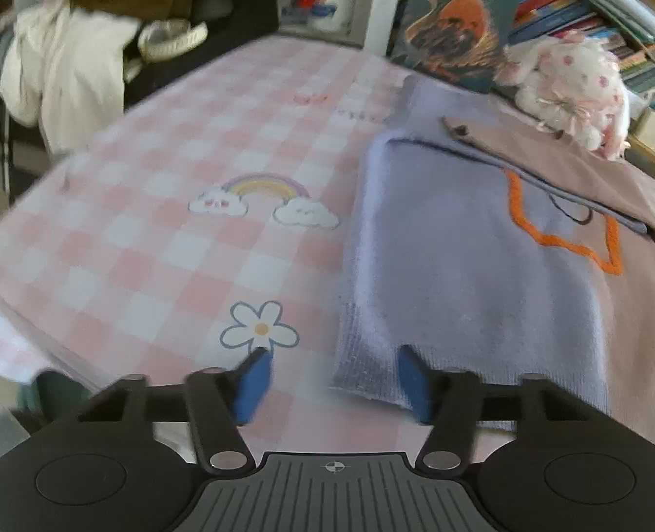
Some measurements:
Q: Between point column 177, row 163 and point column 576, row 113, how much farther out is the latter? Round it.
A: By about 15 cm.
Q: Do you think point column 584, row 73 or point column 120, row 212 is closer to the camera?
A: Should be point column 120, row 212.
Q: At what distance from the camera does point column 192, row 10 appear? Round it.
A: Point column 192, row 10 sits about 41 cm away.
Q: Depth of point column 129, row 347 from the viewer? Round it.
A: Around 17 cm.
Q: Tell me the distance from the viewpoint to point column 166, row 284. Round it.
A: Around 19 cm.
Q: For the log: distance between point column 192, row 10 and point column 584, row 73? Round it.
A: approx 58 cm
